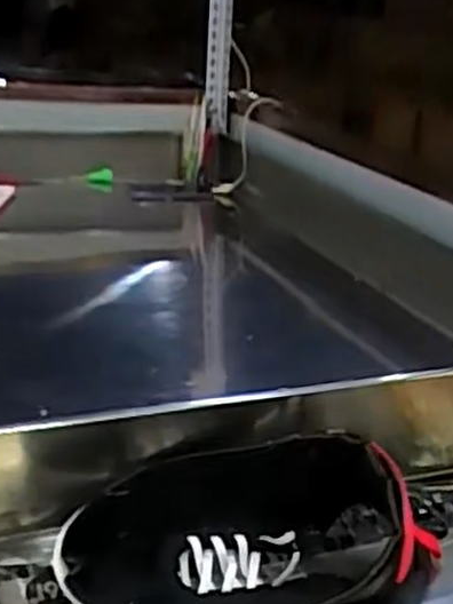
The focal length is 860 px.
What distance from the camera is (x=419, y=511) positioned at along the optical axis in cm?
69.0

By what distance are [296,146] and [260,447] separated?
1.004 m

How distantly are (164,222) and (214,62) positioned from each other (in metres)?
0.351

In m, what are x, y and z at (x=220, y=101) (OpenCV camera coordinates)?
(-0.011, -0.411, 1.848)

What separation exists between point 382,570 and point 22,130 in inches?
57.54

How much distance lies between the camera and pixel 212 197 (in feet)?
5.848

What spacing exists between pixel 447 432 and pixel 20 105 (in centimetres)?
133.2

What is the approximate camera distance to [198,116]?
1.809 m

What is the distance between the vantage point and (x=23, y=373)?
3.061 feet

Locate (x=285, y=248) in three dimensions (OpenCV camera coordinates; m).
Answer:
(0.108, -0.096, 1.588)

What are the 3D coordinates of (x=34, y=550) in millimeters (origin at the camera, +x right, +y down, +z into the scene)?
(-136, 176, 607)

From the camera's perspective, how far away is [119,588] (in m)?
0.558

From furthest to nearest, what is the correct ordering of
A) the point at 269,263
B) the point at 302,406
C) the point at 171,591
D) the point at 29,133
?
the point at 29,133, the point at 269,263, the point at 302,406, the point at 171,591

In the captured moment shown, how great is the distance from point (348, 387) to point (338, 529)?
11.2 centimetres

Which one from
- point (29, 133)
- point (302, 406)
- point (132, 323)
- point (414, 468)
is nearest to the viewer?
point (302, 406)

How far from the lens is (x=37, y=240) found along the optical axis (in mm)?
1978

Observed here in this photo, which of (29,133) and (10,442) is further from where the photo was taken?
(29,133)

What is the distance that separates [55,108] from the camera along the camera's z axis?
1.837 metres

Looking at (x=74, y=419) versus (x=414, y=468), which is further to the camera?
(x=414, y=468)

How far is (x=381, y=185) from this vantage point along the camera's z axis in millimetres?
1350

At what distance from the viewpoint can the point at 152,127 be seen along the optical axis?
1919mm

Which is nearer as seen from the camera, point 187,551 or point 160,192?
point 187,551

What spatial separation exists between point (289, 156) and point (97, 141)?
54.1 cm
